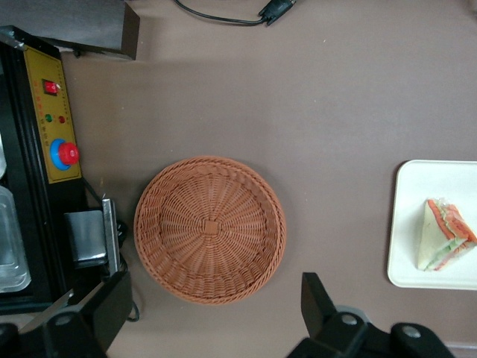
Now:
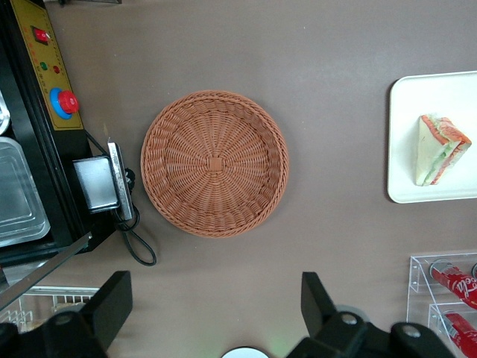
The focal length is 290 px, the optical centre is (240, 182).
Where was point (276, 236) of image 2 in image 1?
[266, 305]
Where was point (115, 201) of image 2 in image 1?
[103, 255]
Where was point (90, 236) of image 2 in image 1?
[71, 294]
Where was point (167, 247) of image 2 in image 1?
[152, 304]
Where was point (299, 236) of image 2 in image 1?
[290, 309]
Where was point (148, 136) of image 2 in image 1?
[145, 194]
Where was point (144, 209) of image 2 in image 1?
[133, 264]
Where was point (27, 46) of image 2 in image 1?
[35, 100]
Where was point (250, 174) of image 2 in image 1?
[245, 240]
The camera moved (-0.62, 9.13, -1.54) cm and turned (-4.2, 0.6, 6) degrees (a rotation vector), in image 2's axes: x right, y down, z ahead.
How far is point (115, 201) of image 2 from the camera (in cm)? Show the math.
Match in image 1: (103, 255)
Lens distortion: small
Corrected for the turn = (103, 255) rotated by (4.2, -0.6, -6) degrees = (109, 247)
Shift in y = 247 - 201 = 46 px
Pixels from centre = 247 - 182 = 65 px
Depth = (focal length * move down - pixels from centre * move ahead) / shift = (290 * 9.13 - 65 * (-1.54)) / 46 = (2647.7 - (-100.1)) / 46 = 2747.8 / 46 = 59.7 cm
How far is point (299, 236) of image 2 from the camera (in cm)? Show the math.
Match in image 1: (290, 309)
Lens distortion: small
Corrected for the turn = (290, 309) rotated by (4.2, -0.6, -6) degrees = (297, 279)
Shift in y = 279 - 236 = 43 px
Pixels from centre = 279 - 182 = 97 px
Depth = (focal length * move down - pixels from centre * move ahead) / shift = (290 * 9.13 - 97 * (-1.54)) / 43 = (2647.7 - (-149.38)) / 43 = 2797.08 / 43 = 65.0 cm
